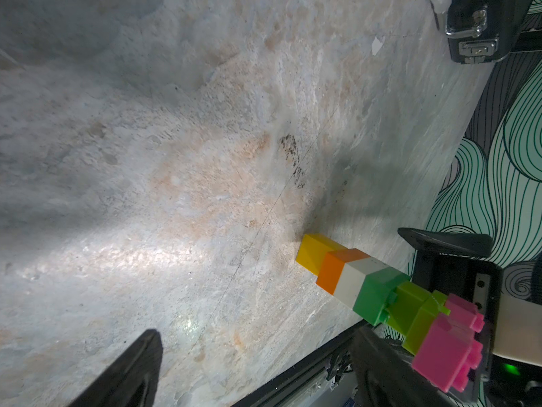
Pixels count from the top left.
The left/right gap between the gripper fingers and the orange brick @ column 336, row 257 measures 7.4 cm to the right.
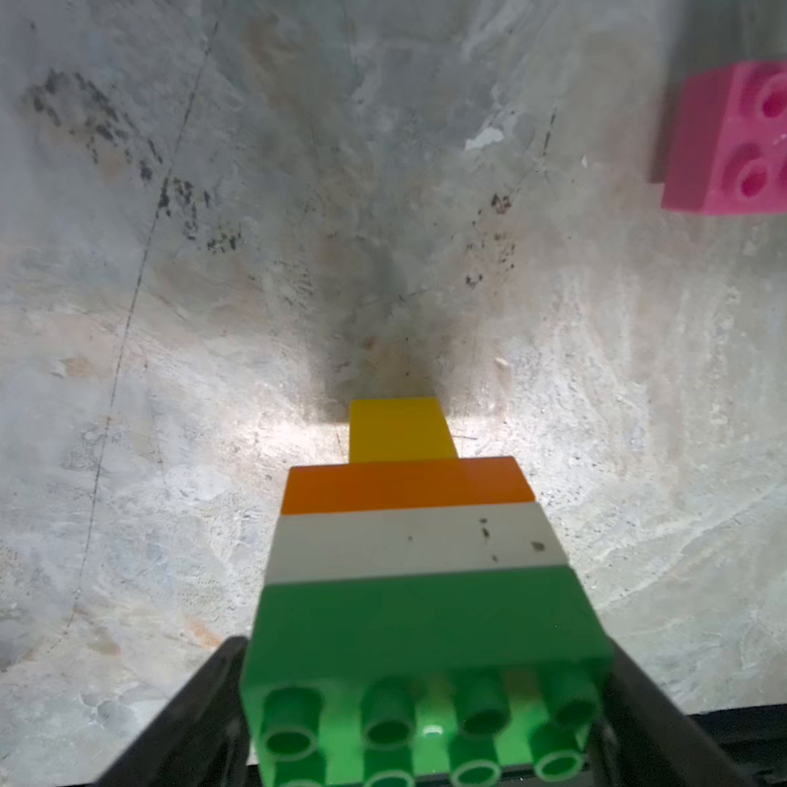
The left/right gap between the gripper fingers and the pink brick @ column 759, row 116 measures 8.2 cm to the right.
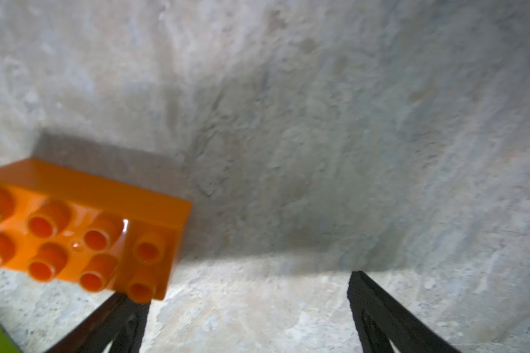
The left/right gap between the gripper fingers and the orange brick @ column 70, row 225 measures 5.9 cm to the left.
